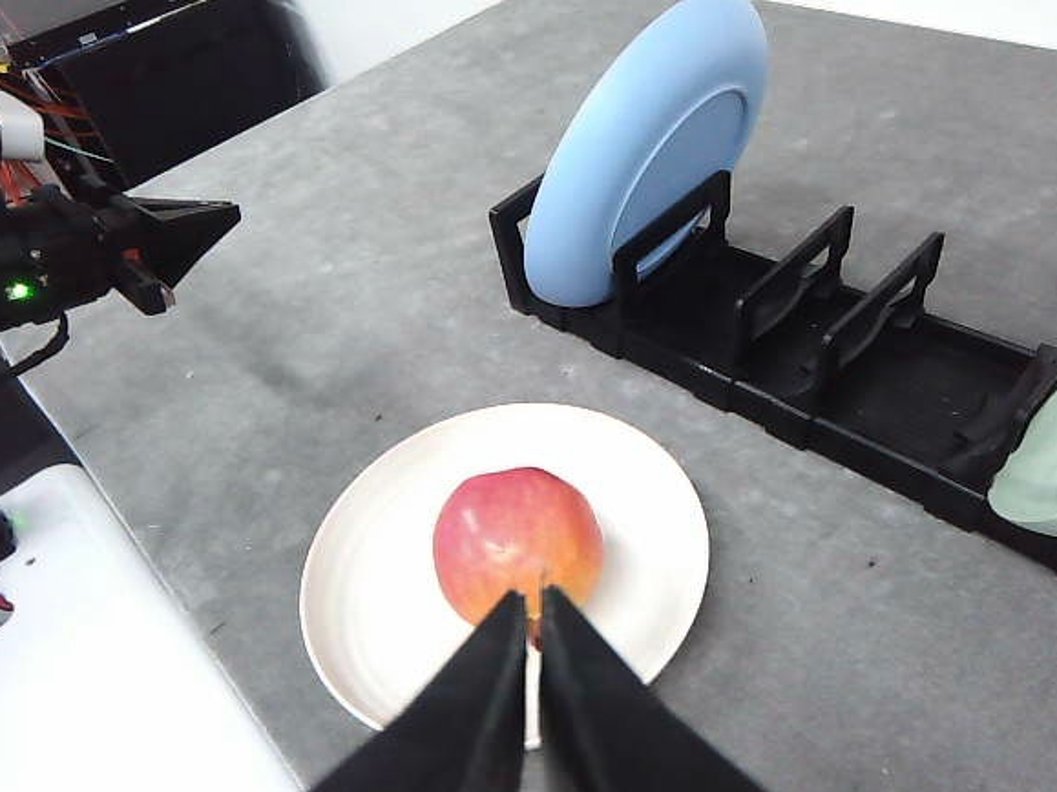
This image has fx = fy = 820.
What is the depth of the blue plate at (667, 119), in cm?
43.6
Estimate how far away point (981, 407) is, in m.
0.437
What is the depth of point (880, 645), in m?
0.365
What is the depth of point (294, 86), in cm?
171.5
